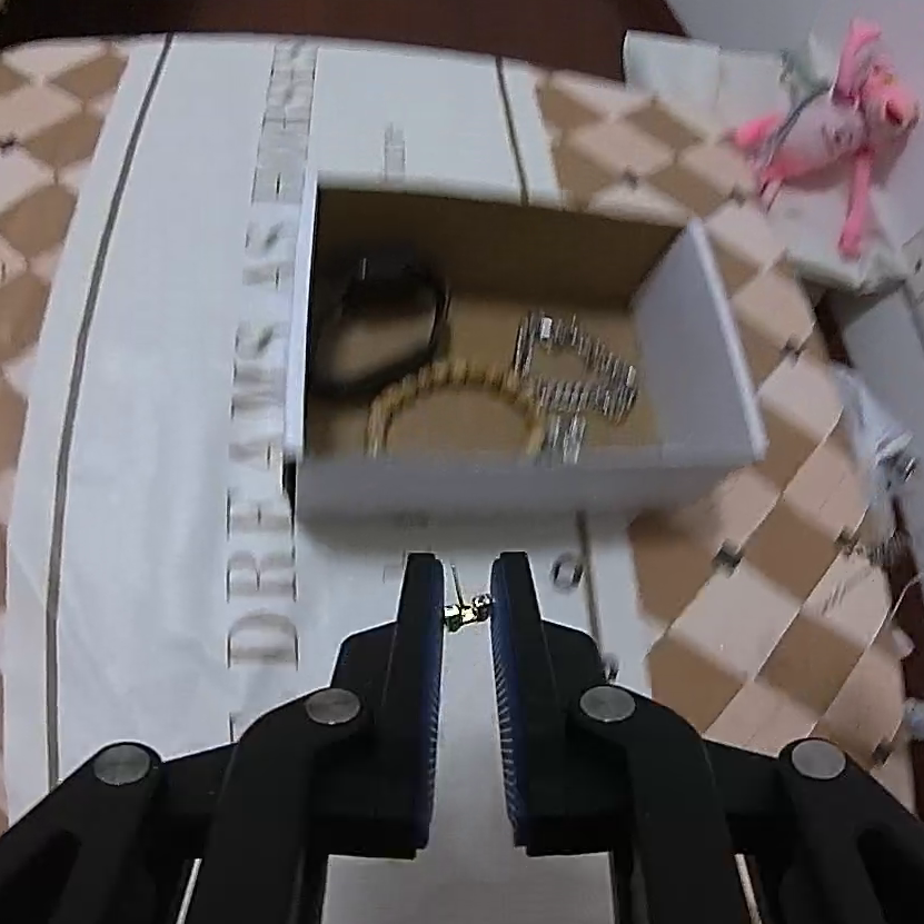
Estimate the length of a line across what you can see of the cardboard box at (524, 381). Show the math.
Physical size: about 13.2 cm
Endpoints: (524, 205), (524, 512)
Apparent size = 512 - 205 = 307 px
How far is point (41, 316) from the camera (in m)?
0.277
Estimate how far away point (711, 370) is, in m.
0.284
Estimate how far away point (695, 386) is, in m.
0.295
